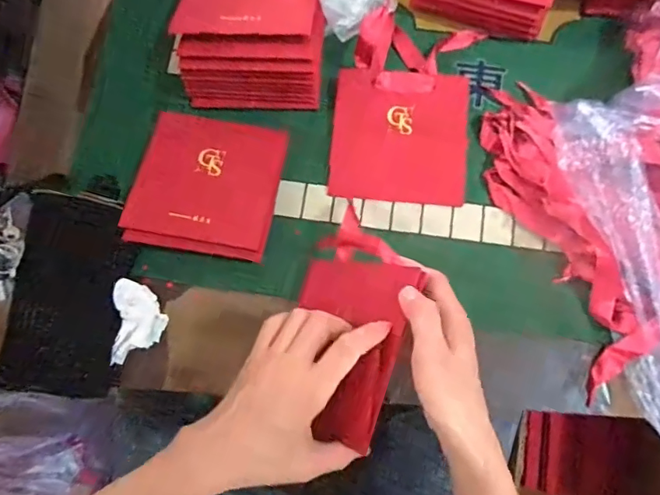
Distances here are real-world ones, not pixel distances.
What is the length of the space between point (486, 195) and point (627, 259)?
144mm

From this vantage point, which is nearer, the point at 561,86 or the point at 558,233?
the point at 558,233

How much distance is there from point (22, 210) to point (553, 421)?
2.599ft

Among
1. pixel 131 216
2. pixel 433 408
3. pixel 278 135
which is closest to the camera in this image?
pixel 433 408

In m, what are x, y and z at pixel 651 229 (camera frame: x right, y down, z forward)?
(0.267, -0.015, 0.408)

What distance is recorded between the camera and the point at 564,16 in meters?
0.556

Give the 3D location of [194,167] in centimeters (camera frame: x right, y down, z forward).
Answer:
(-14.0, -8.2, 50.7)

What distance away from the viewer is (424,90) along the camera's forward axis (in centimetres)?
51.9

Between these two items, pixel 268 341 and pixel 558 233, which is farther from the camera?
pixel 558 233

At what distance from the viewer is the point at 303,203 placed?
514mm

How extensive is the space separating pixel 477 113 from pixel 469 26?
0.356 feet

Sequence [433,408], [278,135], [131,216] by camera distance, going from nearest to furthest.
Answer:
[433,408], [131,216], [278,135]

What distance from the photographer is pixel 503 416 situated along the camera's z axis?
1.665 feet

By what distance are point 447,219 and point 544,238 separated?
9.6 cm

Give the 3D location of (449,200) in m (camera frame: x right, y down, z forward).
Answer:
(0.123, -0.049, 0.507)

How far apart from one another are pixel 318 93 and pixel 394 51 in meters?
0.099

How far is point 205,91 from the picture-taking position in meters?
0.502

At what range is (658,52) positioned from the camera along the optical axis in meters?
0.486

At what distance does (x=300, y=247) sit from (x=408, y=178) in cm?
13.4

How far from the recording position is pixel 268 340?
0.364 m

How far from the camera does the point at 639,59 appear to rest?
510 millimetres

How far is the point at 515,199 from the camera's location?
0.498 meters

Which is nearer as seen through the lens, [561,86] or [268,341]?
[268,341]
